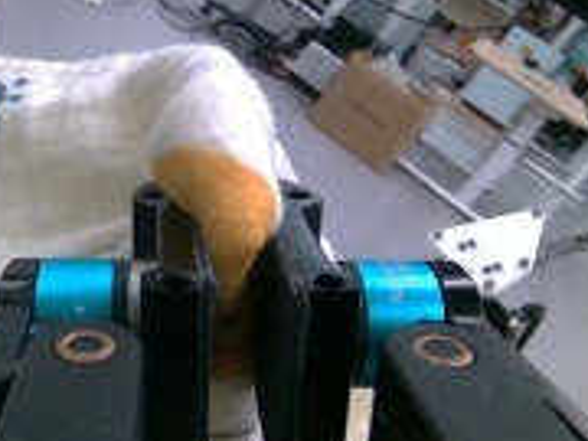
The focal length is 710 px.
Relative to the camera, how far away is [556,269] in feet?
12.697

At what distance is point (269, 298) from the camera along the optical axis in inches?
3.64

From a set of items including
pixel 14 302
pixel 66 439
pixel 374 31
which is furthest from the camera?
pixel 374 31

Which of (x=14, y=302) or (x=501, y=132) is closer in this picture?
(x=14, y=302)

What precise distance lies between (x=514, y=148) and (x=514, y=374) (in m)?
3.966

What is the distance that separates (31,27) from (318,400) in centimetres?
267.5

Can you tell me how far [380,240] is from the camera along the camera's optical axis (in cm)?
289.4

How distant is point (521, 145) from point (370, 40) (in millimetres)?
939

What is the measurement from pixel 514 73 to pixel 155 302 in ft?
12.584

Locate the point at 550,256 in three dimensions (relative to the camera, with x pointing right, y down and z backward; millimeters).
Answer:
(1284, 181, -3999)

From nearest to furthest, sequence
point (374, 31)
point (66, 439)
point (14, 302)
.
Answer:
point (66, 439), point (14, 302), point (374, 31)

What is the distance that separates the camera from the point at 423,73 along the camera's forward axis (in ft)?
14.065

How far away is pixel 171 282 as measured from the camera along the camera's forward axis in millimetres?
80

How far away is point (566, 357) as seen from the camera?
9.830 feet

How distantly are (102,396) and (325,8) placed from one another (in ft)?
14.278

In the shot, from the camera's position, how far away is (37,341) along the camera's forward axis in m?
0.068

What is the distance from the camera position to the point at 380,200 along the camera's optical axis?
10.691 feet

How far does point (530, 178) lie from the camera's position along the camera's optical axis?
193.10 inches

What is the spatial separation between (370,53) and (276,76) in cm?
53.2

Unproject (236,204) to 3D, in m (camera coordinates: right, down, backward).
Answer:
(-0.008, -0.002, -0.094)

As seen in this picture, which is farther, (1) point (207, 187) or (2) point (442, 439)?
(1) point (207, 187)

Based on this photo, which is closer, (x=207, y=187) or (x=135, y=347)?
(x=135, y=347)

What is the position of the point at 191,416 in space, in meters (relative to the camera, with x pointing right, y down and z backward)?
(-0.012, 0.022, -0.081)
